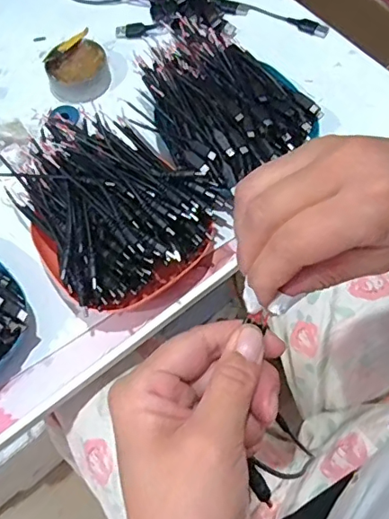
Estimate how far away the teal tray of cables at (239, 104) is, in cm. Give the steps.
Endpoints: (151, 49), (287, 153)
Physical size ≈ 16.3 cm
Size in the image = sqrt((287 - 151)^2 + (153 - 49)^2) = 171 px
Focal length ≈ 510 px
Distance = focal length * physical size / size in the image = 510 * 16.3 / 171 = 48.6 cm
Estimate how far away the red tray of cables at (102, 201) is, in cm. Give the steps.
Endpoints: (46, 119), (182, 272)
Physical size ≈ 17.5 cm
Size in the image = sqrt((182 - 46)^2 + (272 - 119)^2) = 205 px
Distance = focal length * physical size / size in the image = 510 * 17.5 / 205 = 43.5 cm
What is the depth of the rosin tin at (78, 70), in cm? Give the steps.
Endpoints: (45, 69), (110, 70)
Physical size ≈ 6.9 cm
Size in the image = sqrt((110 - 45)^2 + (70 - 69)^2) = 65 px
Distance = focal length * physical size / size in the image = 510 * 6.9 / 65 = 54.1 cm
